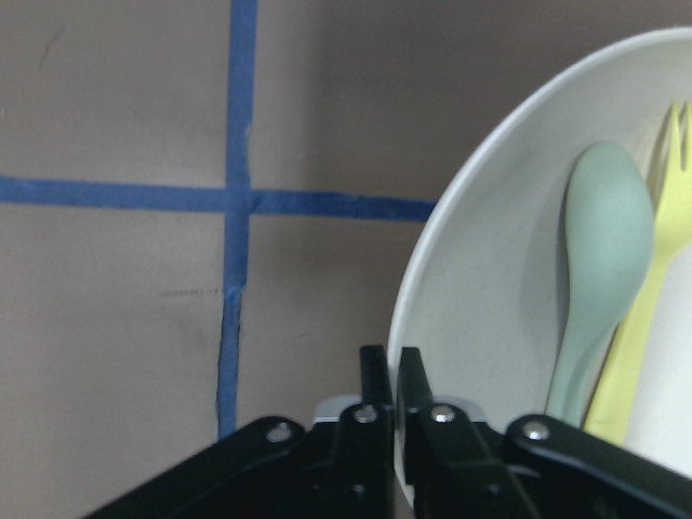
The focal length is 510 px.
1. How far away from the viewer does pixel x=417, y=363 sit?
Pixel x=417, y=363 sits about 5.8 in away.
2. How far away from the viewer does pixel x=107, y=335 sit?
Pixel x=107, y=335 sits about 8.4 in away.
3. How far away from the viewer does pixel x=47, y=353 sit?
Pixel x=47, y=353 sits about 8.3 in away.
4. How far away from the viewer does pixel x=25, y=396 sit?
Pixel x=25, y=396 sits about 8.4 in away.
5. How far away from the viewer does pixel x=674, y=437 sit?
Pixel x=674, y=437 sits about 8.6 in away.
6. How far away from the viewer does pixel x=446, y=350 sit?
Pixel x=446, y=350 sits about 7.3 in away.
